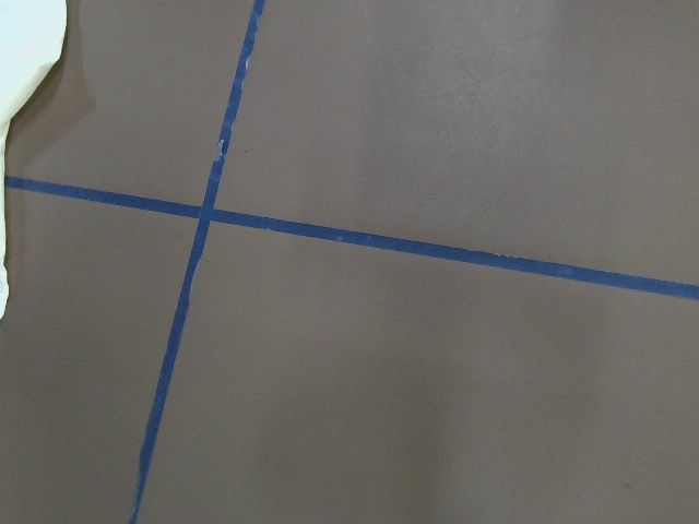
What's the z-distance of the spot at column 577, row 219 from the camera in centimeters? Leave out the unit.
37.6
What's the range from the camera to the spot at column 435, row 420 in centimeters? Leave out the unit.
36.4
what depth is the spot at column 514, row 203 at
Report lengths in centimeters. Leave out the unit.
38.3
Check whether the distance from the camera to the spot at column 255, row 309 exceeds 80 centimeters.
no
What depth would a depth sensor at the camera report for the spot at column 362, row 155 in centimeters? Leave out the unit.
40.5
